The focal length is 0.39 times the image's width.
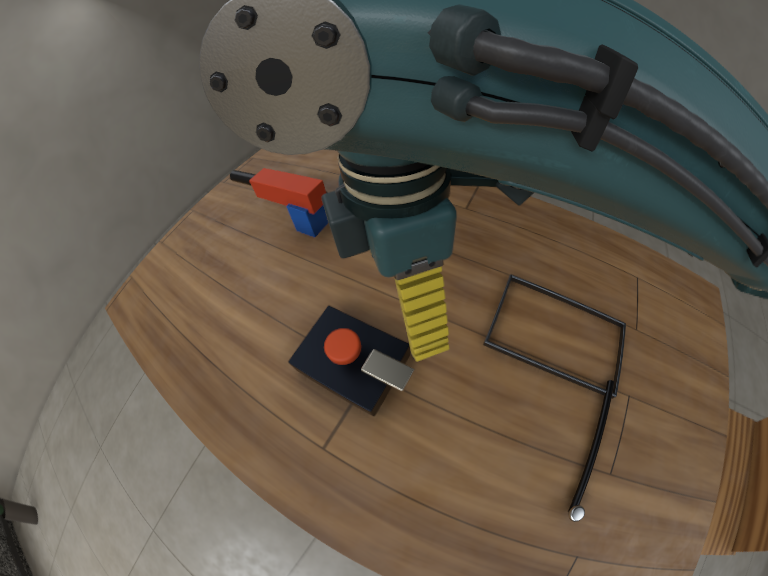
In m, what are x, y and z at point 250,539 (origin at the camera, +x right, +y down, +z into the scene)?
(-0.508, 0.956, 0.776)

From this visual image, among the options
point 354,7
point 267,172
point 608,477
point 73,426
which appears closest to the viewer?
point 354,7

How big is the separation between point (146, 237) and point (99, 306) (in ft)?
2.103

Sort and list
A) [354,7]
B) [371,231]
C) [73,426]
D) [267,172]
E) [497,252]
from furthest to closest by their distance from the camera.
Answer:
1. [73,426]
2. [267,172]
3. [497,252]
4. [371,231]
5. [354,7]

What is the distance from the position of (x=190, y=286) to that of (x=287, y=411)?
340mm

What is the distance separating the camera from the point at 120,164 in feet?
4.327

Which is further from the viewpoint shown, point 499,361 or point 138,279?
point 138,279

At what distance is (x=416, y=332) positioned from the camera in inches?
8.73

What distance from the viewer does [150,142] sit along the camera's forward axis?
4.769 feet

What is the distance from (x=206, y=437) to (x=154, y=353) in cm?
21.1

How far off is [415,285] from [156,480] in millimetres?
1544

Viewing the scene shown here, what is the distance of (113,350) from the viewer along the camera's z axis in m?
1.297

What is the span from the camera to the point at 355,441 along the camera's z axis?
341 mm

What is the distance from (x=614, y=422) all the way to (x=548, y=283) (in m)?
0.246

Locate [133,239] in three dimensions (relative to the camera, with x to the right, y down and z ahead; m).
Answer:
(-1.815, -0.351, 1.623)

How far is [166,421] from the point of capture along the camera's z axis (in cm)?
105.7

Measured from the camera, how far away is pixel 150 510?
2.621 ft

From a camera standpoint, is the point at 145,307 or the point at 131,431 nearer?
the point at 145,307

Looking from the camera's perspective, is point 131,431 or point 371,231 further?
point 131,431

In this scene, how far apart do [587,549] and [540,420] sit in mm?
205

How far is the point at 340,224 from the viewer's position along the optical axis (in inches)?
6.84

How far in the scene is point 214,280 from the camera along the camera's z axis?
20.29 inches

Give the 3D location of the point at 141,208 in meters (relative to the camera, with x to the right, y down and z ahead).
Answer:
(-1.733, -0.568, 1.601)
